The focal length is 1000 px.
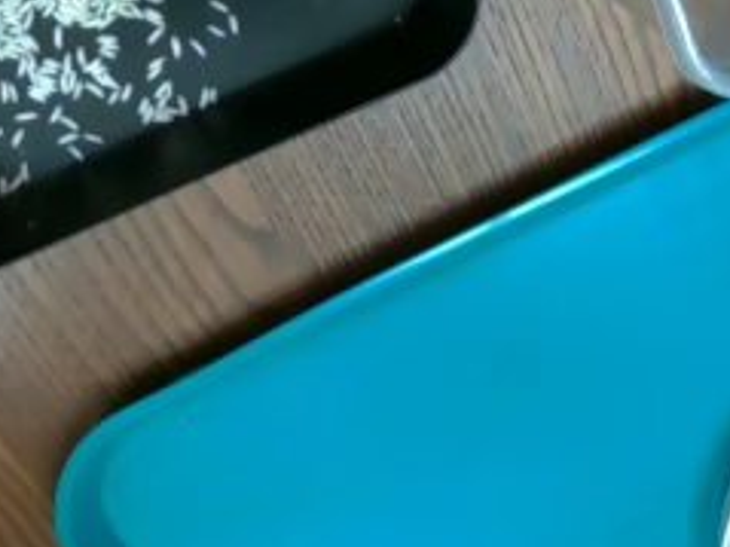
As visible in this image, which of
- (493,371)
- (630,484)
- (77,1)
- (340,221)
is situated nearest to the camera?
(77,1)

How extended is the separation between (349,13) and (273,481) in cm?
17.5

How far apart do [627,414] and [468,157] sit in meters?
0.124

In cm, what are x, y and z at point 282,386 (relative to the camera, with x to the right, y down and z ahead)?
(-2.9, 4.0, 36.0)

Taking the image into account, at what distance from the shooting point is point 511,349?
0.365 meters

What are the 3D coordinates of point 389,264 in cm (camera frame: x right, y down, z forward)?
(0.9, -0.4, 34.8)

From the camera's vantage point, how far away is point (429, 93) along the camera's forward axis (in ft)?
1.064

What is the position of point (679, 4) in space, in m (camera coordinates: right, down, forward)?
(0.072, -0.062, 0.222)

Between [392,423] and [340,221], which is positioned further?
[392,423]

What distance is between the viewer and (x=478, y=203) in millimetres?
343

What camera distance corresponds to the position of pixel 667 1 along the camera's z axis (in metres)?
0.221

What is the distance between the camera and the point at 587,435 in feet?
1.264

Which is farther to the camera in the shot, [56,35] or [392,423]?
[392,423]

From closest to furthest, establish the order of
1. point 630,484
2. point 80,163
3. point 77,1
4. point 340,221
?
point 77,1 → point 80,163 → point 340,221 → point 630,484

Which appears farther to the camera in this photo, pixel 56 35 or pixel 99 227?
pixel 99 227

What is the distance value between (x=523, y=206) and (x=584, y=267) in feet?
0.134

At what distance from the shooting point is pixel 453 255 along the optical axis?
34.3cm

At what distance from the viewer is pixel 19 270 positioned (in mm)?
332

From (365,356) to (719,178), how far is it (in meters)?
0.141

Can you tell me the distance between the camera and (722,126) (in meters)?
0.340

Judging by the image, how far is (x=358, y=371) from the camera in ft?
1.185

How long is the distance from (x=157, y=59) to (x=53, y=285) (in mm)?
86

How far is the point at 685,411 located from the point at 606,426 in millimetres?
32
